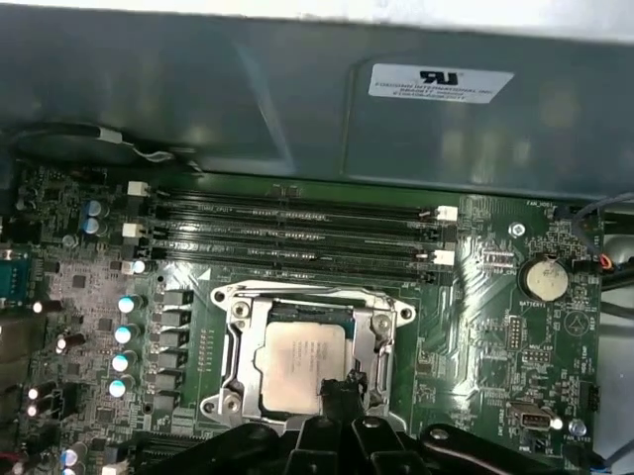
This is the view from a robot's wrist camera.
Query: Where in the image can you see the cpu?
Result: 296,363
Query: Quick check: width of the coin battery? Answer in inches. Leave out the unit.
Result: 0.9
